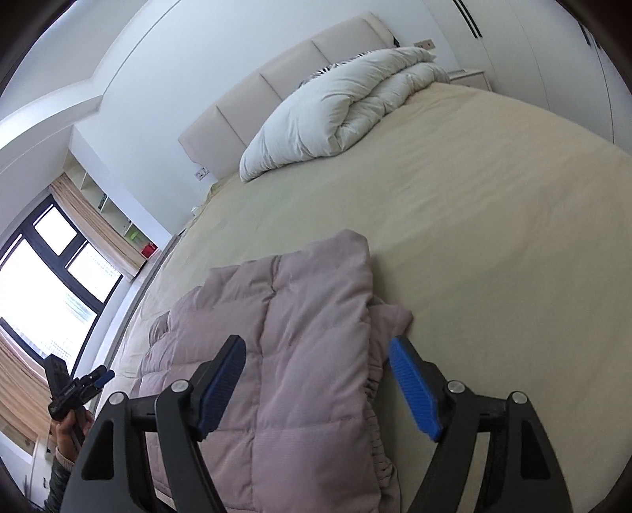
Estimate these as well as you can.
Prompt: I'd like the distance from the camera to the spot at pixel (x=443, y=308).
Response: 8.0 inches.

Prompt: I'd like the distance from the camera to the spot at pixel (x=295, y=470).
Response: 4.7 inches.

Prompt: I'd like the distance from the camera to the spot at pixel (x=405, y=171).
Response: 15.8 inches.

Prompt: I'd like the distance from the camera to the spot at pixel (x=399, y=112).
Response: 26.1 inches.

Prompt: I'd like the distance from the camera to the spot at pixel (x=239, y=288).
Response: 11.1 inches.

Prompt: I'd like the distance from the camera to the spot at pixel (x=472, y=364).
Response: 6.1 inches.

